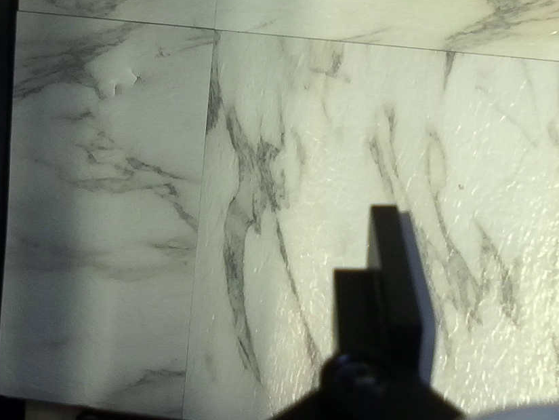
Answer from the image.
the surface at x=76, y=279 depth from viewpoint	23.4 inches
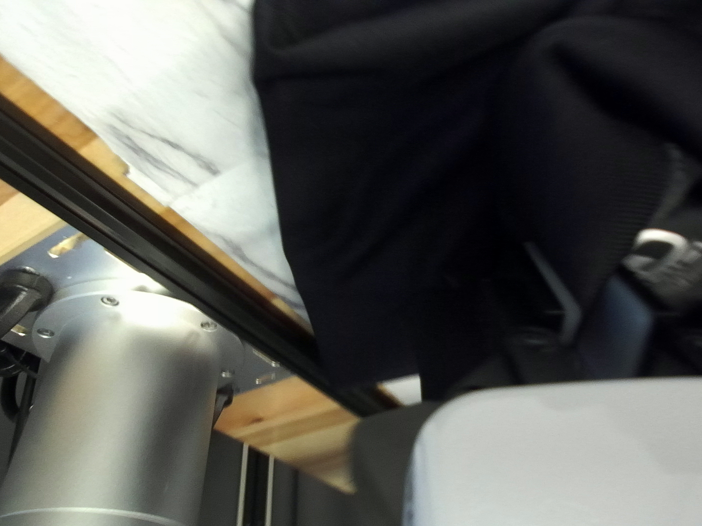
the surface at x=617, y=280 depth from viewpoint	5.2 inches
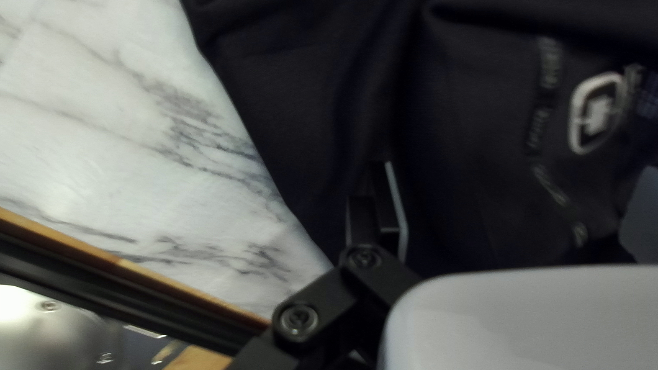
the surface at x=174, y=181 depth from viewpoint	8.7 inches
